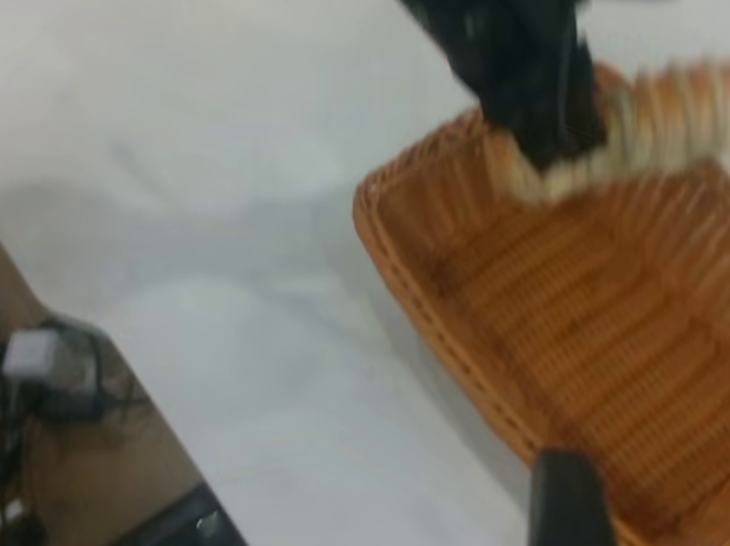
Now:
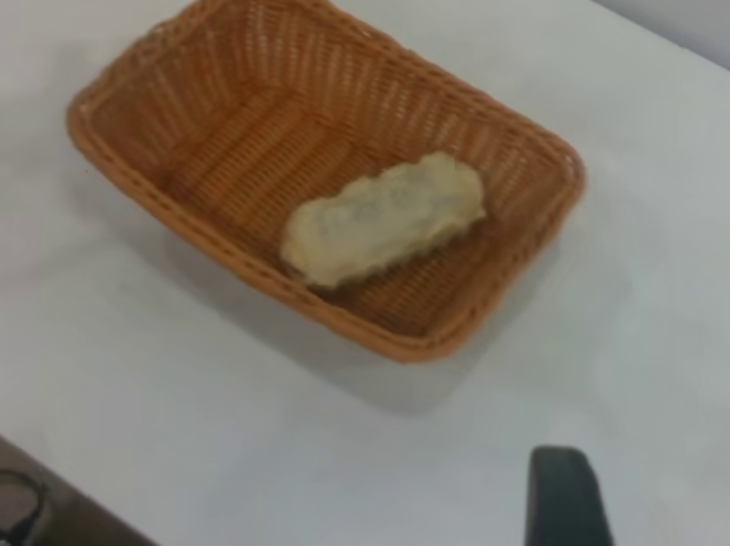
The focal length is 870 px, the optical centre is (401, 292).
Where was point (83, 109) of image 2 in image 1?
[373, 190]
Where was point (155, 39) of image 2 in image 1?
[461, 126]
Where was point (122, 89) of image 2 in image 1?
[415, 176]
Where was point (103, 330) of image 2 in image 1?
[336, 412]
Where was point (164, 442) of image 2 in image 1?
out of view
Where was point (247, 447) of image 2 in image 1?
out of view
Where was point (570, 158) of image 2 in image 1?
out of view
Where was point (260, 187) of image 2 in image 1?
[531, 297]
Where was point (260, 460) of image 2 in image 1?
out of view
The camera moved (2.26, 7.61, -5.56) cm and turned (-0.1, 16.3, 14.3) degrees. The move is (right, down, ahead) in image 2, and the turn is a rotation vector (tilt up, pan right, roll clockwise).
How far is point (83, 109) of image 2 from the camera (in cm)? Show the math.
Match in image 1: (373, 190)
Lens distortion: small
With the camera's turn undone = (373, 190) rotated by (0.1, -16.3, -14.3) degrees = (92, 225)
Disparity in y = 225 - 109 = 116 px
Pixels from centre = 225 - 292 = -67 px
Depth = (focal length * move down - pixels from centre * move ahead) / disparity = (870 * 7.61 - (-67) * (-5.56)) / 116 = (6620.7 - 372.52) / 116 = 6248.18 / 116 = 53.9 cm
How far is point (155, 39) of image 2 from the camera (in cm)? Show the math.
Match in image 1: (461, 126)
Lens distortion: small
With the camera's turn undone = (461, 126) rotated by (0.1, -16.3, -14.3) degrees = (168, 141)
Disparity in y = 141 - 39 = 102 px
Pixels from centre = 141 - 292 = -151 px
Depth = (focal length * move down - pixels from centre * move ahead) / disparity = (870 * 7.61 - (-151) * (-5.56)) / 102 = (6620.7 - 839.56) / 102 = 5781.14 / 102 = 56.7 cm
